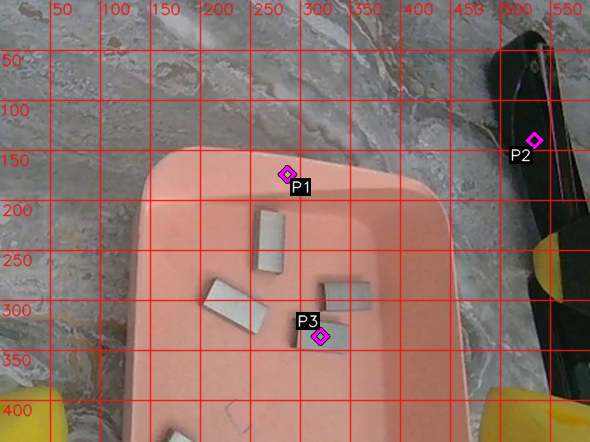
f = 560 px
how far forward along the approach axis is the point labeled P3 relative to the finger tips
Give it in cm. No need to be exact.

12 cm.

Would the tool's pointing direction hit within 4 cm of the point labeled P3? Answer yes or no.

No.

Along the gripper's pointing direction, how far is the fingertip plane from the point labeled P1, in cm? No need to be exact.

13 cm.

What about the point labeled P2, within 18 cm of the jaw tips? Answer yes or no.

No.

